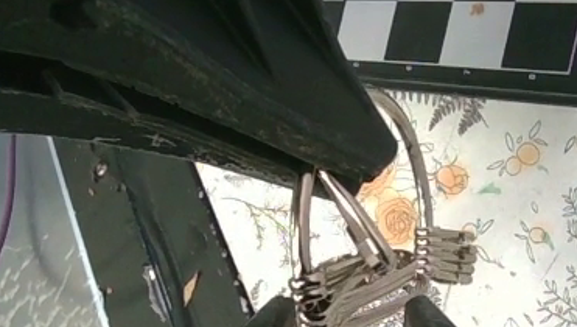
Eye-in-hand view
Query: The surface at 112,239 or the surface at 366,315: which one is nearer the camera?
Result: That would be the surface at 366,315.
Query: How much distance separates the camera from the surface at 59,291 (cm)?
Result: The camera is 55.0 cm from the surface at 59,291.
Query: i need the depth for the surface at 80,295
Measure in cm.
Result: About 53.5 cm.
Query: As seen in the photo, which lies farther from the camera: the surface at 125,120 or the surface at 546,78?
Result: I'd go with the surface at 546,78.
